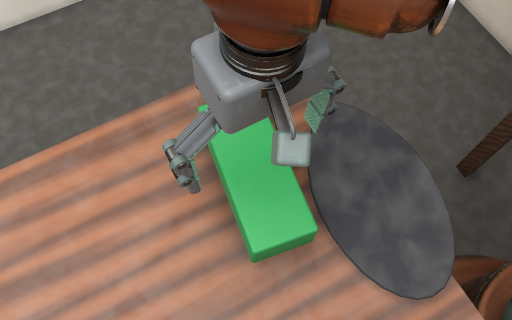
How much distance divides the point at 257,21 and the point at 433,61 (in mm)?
1514

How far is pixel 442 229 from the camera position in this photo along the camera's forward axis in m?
0.58

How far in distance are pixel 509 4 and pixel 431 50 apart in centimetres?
27.7

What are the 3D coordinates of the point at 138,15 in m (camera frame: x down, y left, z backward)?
(-0.512, 0.417, -1.685)

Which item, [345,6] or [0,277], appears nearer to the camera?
[345,6]

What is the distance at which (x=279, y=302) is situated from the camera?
0.54 metres

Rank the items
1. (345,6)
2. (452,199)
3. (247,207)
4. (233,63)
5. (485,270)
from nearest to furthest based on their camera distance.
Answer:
(345,6) < (233,63) < (247,207) < (485,270) < (452,199)

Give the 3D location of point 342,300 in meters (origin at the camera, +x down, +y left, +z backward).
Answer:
(0.162, -0.100, -0.548)

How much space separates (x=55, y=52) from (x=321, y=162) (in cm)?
130.4

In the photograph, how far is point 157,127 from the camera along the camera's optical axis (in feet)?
2.08

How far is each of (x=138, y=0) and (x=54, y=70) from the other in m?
0.40

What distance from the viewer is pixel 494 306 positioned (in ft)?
2.74

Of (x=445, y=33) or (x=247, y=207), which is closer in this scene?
(x=247, y=207)

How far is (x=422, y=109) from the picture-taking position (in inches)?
61.27

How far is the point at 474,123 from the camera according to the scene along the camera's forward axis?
5.052 feet

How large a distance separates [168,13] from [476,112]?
110.6 centimetres

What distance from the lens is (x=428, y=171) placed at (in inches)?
24.10

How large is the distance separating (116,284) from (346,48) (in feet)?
4.31

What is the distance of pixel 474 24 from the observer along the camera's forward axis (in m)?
1.72

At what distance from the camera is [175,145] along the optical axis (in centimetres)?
41.5

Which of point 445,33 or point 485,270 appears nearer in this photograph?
point 485,270

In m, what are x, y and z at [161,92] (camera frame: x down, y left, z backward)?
(-0.220, 0.309, -1.552)

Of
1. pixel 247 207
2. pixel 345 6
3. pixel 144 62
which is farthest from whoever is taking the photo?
pixel 144 62
